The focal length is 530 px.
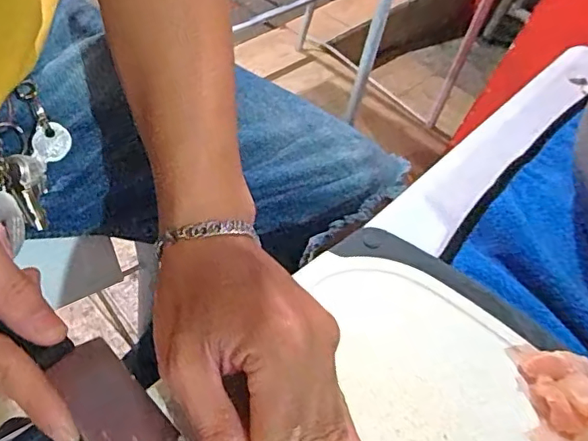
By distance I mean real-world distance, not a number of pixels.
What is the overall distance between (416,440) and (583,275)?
171 mm

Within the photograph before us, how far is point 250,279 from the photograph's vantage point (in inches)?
9.44

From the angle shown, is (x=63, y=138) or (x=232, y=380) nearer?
(x=232, y=380)

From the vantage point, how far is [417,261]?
1.137 feet

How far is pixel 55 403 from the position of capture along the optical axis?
20.9 centimetres

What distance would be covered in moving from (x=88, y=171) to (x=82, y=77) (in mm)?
63

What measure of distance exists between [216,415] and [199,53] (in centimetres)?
17.5

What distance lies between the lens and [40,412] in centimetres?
20.6

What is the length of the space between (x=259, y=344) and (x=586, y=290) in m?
0.237

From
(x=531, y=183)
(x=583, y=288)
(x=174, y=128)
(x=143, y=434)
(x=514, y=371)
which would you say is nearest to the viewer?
(x=143, y=434)

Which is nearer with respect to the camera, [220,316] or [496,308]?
[220,316]

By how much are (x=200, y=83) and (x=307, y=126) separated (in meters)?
0.166

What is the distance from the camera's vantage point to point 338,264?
33.0 cm

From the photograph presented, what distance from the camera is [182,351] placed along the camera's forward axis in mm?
228

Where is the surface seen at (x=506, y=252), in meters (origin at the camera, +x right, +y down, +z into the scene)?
(0.130, 0.019, 0.373)

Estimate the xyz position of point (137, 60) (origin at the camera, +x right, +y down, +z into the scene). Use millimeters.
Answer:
(-84, -85, 270)

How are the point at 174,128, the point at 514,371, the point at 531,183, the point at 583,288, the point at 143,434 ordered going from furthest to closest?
1. the point at 531,183
2. the point at 583,288
3. the point at 514,371
4. the point at 174,128
5. the point at 143,434

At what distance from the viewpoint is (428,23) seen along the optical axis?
1.903m

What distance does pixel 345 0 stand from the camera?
1583mm

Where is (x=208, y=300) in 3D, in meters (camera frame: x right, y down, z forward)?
(-0.039, 0.035, 0.235)

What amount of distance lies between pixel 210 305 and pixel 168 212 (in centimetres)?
5.7

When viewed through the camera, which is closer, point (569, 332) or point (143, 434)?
point (143, 434)

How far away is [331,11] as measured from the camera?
1.578 meters
